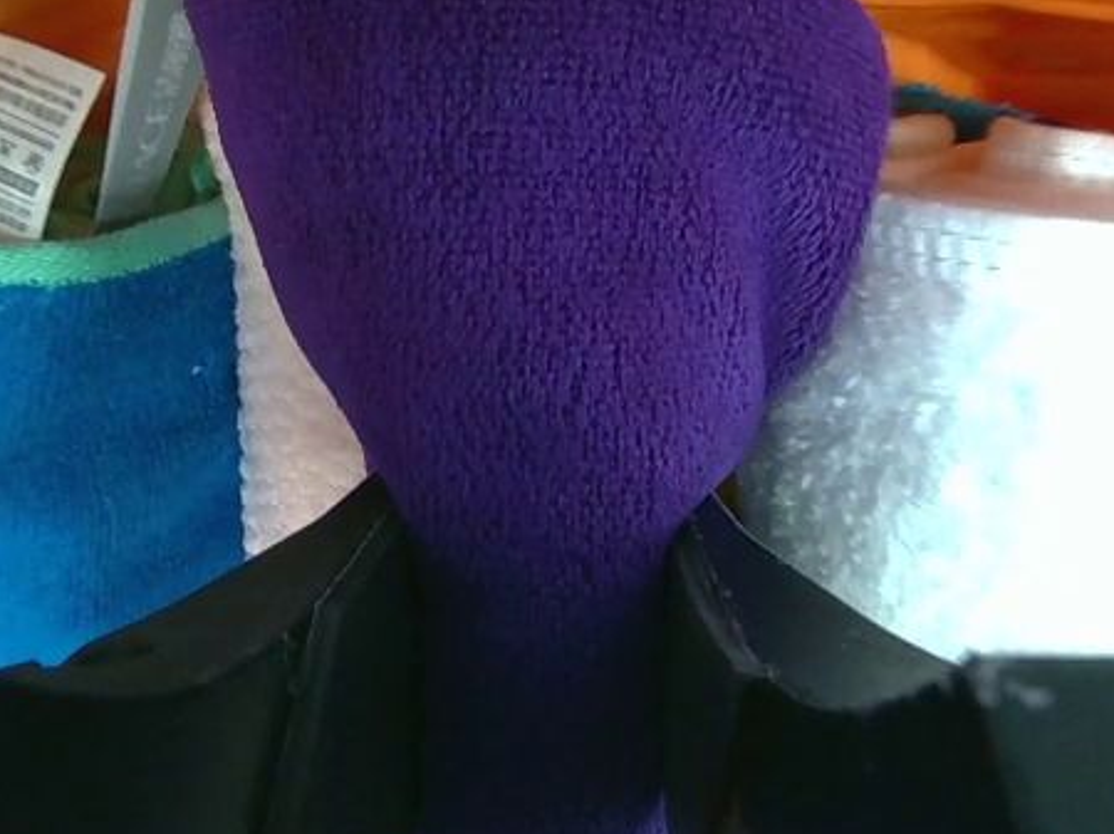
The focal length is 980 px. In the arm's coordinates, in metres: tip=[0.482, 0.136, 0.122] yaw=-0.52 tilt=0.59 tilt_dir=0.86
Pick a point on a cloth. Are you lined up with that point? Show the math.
Cloth: pixel (43, 389)
Spot straight below the gripper: (546, 469)
Error right in the image ≈ -0.077 m
Error up in the image ≈ 0.011 m
Image right, in the arm's axes = (cos(yaw), sin(yaw)) = (cos(-0.52), sin(-0.52)) = (0.868, -0.497)
Image up, in the arm's axes = (-sin(yaw), cos(yaw)) = (0.497, 0.868)
Move = error right × image right + error up × image up = -0.077 × (0.868, -0.497) + 0.011 × (0.497, 0.868) = (-0.061, 0.048) m
New position = tip + move = (0.482, 0.136) + (-0.061, 0.048) = (0.421, 0.184) m
Distance to move = √((-0.061)² + 0.048²) = 0.078 m
Lined up (within 0.02 m)? 0.078 ≥ 0.02, so no
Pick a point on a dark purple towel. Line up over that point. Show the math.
Dark purple towel: pixel (553, 167)
Spot straight below the gripper: (546, 469)
Error right in the image ≈ -0.002 m
Error up in the image ≈ 0.050 m
Image right, in the arm's axes = (cos(yaw), sin(yaw)) = (cos(-0.52), sin(-0.52)) = (0.868, -0.497)
Image up, in the arm's axes = (-sin(yaw), cos(yaw)) = (0.497, 0.868)
Move = error right × image right + error up × image up = -0.002 × (0.868, -0.497) + 0.050 × (0.497, 0.868) = (0.023, 0.044) m
New position = tip + move = (0.482, 0.136) + (0.023, 0.044) = (0.505, 0.180) m
Distance to move = √(0.023² + 0.044²) = 0.050 m
Already lined up (within 0.02 m)? 0.050 ≥ 0.02, so no
